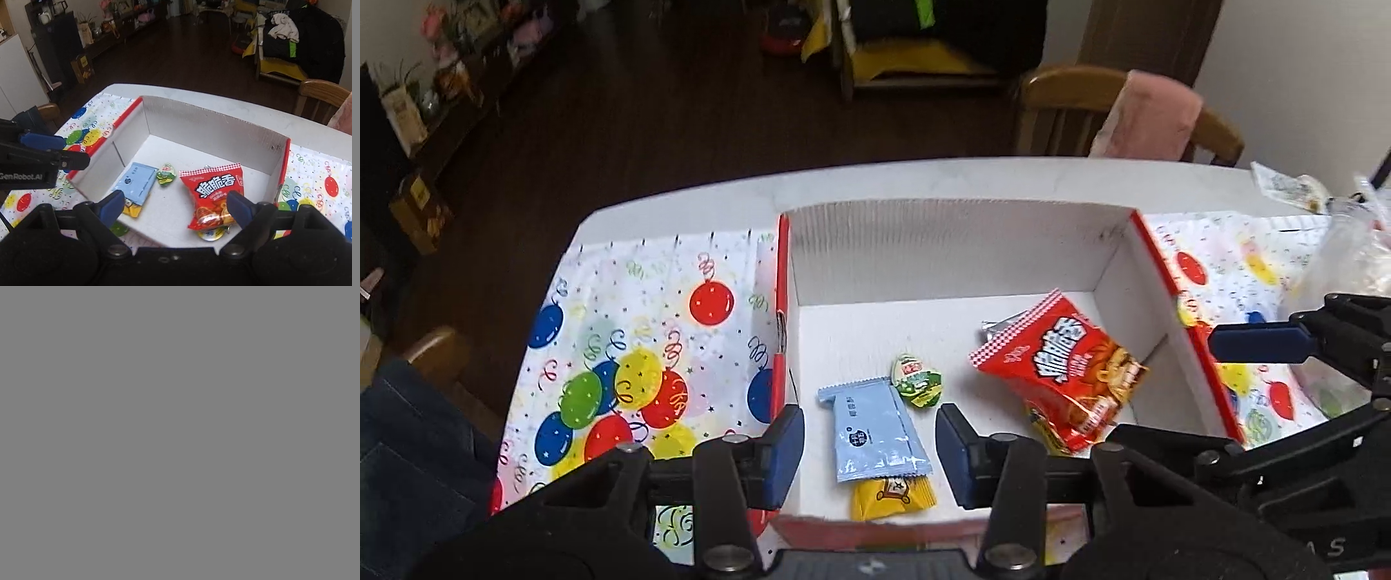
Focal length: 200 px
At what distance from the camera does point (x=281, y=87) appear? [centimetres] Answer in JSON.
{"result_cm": 172}
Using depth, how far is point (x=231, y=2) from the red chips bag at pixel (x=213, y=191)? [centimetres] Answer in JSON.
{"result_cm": 385}
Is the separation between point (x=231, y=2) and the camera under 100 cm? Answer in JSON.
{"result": false}
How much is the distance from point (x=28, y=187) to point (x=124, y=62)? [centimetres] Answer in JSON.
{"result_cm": 259}
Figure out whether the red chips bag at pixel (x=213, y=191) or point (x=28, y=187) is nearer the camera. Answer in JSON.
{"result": "point (x=28, y=187)"}
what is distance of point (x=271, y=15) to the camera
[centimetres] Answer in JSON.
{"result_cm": 140}
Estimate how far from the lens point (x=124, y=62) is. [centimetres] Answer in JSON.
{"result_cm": 237}
